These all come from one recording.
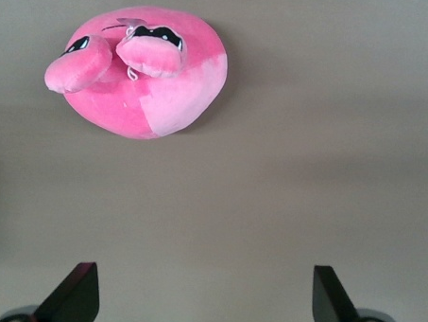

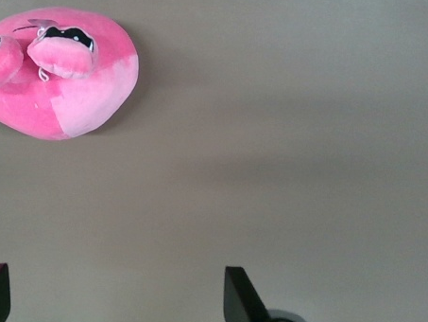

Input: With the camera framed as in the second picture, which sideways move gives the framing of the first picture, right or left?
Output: left
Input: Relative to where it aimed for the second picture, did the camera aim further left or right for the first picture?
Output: left
